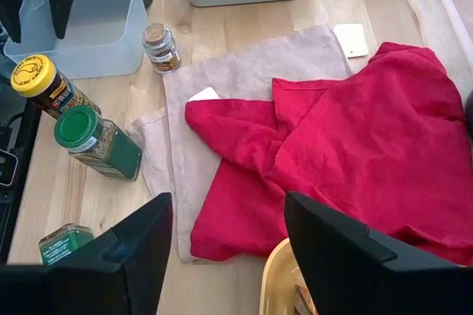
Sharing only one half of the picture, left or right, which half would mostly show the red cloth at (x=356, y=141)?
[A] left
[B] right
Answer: [B] right
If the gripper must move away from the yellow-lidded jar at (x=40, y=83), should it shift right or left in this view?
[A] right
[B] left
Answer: [A] right
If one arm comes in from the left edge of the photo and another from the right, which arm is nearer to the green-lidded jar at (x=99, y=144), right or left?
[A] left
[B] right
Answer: [A] left
